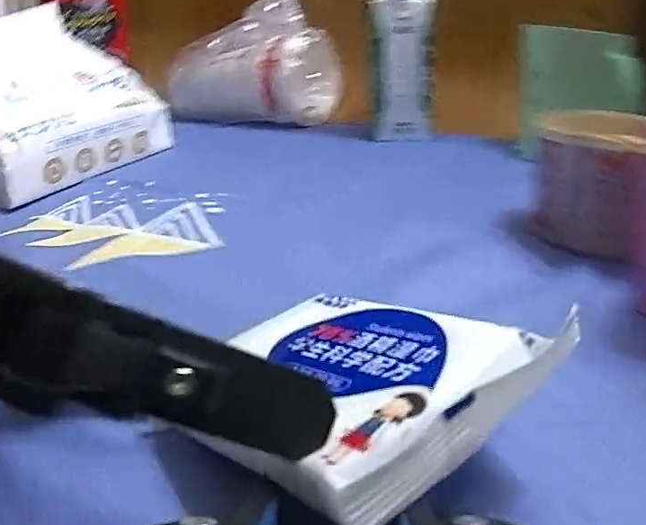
**Question:** Going by depth from the camera, is the spot at pixel <120, 189> the nearer one relative to the spot at pixel <620, 201>? Write 1 for yes and 0 for no.
**Answer:** 0

**Question:** Depth estimate for the spot at pixel <286, 100>, please.
**Answer:** 56.6 cm

**Question:** what is distance of the spot at pixel <417, 16> to the camera
**Answer:** 49.3 cm

**Question:** How far away does the spot at pixel <535, 407> sit from the point where this was shot?
**Answer:** 19.2 cm

**Question:** From the camera, how far is the spot at pixel <569, 67>?
**Answer:** 43.2 cm

**Question:** Say the depth of the spot at pixel <122, 450>.
**Answer:** 18.8 cm

**Question:** If you stretched a string from the spot at pixel <535, 407> straight to the spot at pixel <120, 189>, how long would it be?
**Answer:** 32.0 cm

